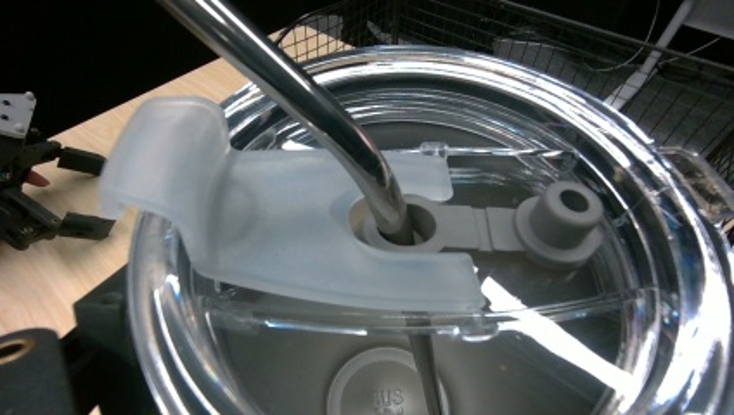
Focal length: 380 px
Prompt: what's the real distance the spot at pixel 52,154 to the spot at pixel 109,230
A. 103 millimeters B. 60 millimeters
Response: A. 103 millimeters

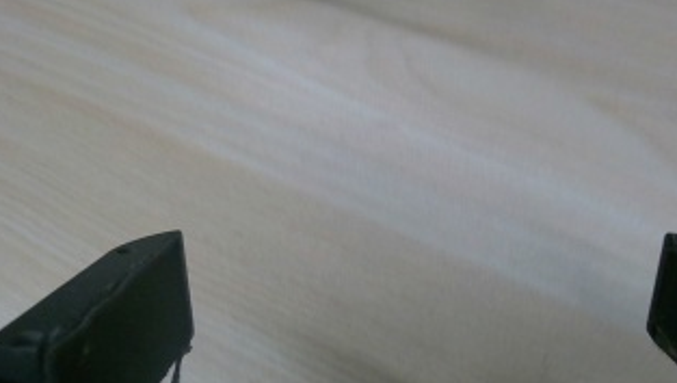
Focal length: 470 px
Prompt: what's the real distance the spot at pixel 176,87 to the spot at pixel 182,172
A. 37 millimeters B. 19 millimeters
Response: A. 37 millimeters

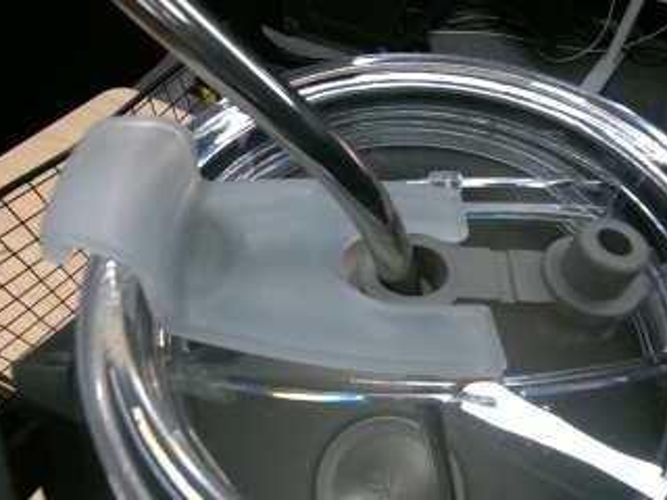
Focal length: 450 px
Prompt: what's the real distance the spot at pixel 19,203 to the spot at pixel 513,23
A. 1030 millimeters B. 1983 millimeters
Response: B. 1983 millimeters

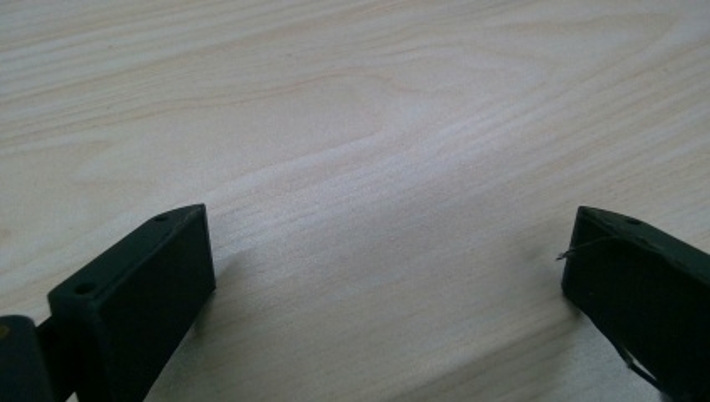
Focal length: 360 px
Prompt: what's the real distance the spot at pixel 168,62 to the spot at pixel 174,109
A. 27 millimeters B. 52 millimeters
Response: A. 27 millimeters

